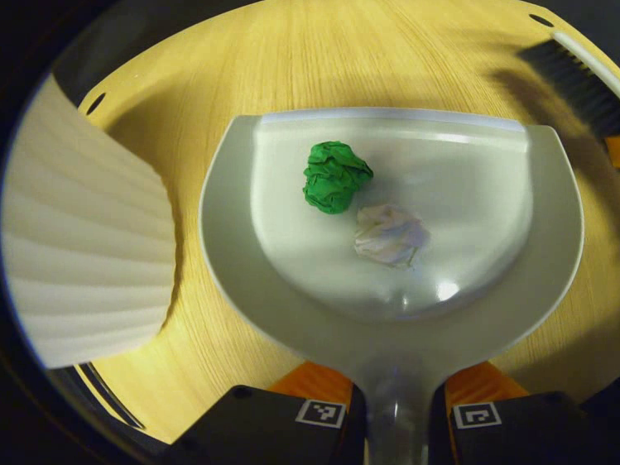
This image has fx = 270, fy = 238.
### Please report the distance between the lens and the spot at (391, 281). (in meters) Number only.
0.128

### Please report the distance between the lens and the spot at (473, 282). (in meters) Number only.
0.113

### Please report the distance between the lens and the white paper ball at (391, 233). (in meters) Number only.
0.125

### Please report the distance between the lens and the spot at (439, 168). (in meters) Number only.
0.125

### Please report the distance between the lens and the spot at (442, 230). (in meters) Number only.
0.123

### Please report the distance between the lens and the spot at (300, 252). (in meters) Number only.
0.143

